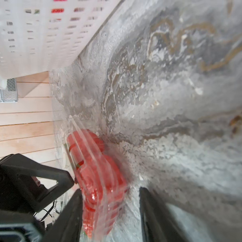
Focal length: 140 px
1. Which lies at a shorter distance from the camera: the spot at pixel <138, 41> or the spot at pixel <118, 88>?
The spot at pixel <138, 41>
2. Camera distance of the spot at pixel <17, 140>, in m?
0.620 meters
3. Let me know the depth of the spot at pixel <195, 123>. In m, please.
0.067 meters
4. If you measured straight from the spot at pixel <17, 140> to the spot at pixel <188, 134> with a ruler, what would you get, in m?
0.770 meters
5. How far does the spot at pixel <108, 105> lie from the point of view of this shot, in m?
0.140 meters
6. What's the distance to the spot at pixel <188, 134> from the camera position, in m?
0.070 meters
